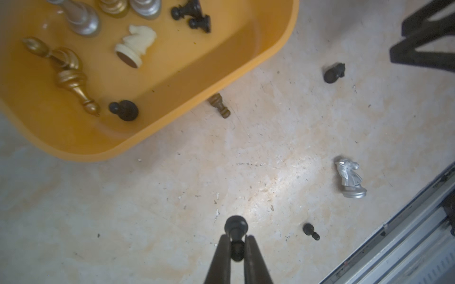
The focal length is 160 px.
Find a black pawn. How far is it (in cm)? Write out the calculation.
Location: (124, 108)
Edge pixels: (119, 117), (129, 101)
Apparent size = sqrt((129 - 119)**2 + (117 - 101)**2) = 19 px
Real size ~ 2.0 cm
Distance from the camera = focal length * real size / apparent size = 160 * 2.0 / 19 = 16.8 cm
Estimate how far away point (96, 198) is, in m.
0.185
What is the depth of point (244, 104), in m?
0.200
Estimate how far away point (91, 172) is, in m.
0.181
